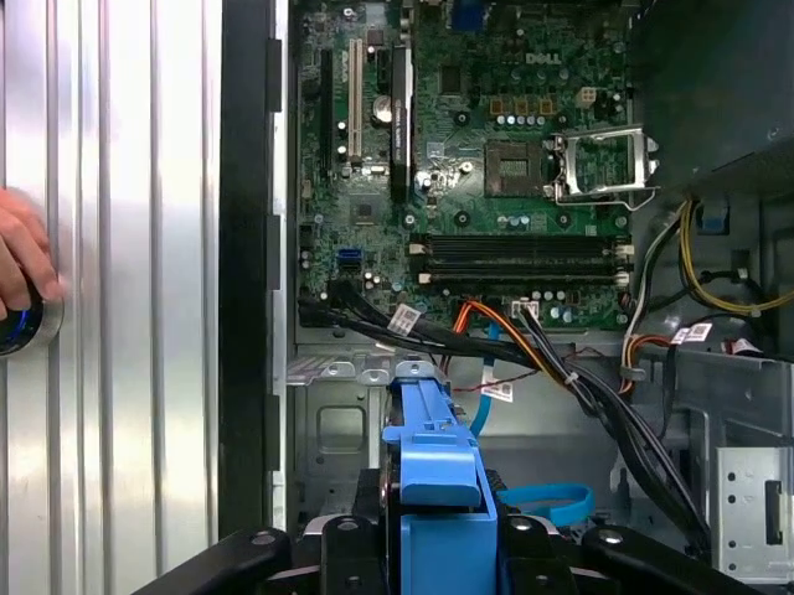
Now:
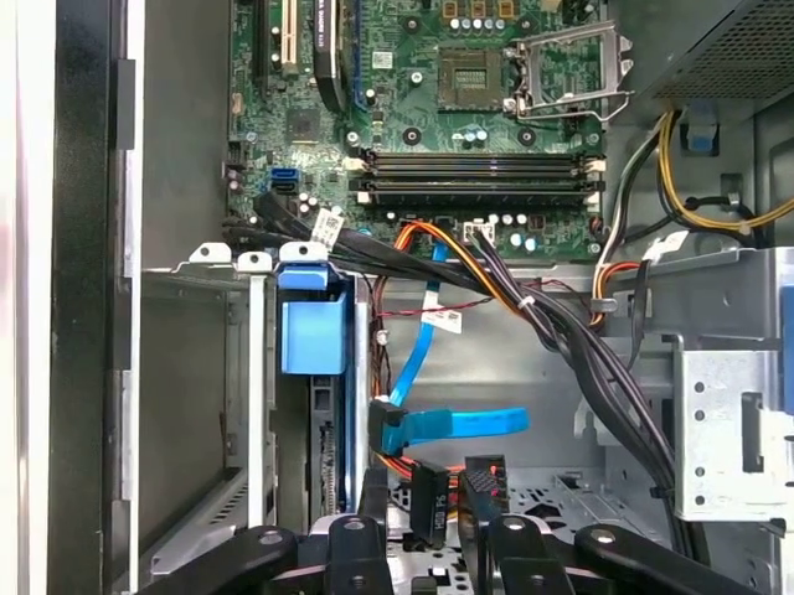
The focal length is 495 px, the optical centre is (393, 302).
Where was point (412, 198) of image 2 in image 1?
[466, 280]
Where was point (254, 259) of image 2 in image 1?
[375, 375]
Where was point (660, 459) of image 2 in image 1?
[693, 524]
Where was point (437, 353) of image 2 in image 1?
hidden
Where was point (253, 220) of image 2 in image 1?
[324, 296]
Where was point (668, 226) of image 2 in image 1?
[684, 298]
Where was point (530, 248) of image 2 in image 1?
[567, 320]
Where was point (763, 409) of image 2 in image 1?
[782, 494]
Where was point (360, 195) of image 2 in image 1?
[421, 276]
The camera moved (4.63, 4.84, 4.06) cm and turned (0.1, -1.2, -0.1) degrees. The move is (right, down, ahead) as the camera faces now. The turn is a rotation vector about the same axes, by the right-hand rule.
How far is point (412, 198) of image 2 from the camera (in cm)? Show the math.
Same point in image 1: (466, 280)
Lens distortion: small
With the camera's turn undone = (466, 280) rotated by (-0.1, 1.2, 0.1) degrees = (477, 281)
Disparity in y = 281 - 198 = 83 px
Pixels from centre = 281 - 302 = -21 px
Depth = (focal length · move down - pixels from centre · move ahead) / disparity = (495 · 4.84 - (-21) · 4.06) / 83 = (2395.8 - (-85.26)) / 83 = 2481.06 / 83 = 29.9 cm
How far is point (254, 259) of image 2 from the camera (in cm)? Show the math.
Same point in image 1: (375, 375)
Lens distortion: small
With the camera's turn undone = (375, 375) rotated by (-0.1, 1.2, 0.1) degrees = (385, 376)
Disparity in x = 385 - 254 = 131 px
Pixels from centre = 385 - 393 = -8 px
Depth = (focal length · move right - pixels from centre · move ahead) / disparity = (495 · 4.63 - (-8) · 4.06) / 131 = (2291.85 - (-32.48)) / 131 = 2324.33 / 131 = 17.7 cm
